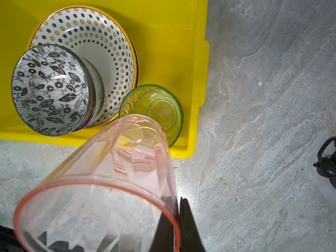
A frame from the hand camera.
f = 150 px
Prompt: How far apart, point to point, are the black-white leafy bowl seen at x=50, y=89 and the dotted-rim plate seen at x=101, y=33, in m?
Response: Around 0.132 metres, point to point.

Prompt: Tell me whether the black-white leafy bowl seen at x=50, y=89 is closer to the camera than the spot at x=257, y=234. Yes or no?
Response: yes

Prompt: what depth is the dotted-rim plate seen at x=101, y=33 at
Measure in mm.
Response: Close to 284 millimetres.

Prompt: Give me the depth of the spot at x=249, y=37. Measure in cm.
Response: I'd estimate 28.8 centimetres.

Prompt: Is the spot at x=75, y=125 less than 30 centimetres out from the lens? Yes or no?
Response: yes

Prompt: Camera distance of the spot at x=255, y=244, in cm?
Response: I'd estimate 31.4 centimetres.

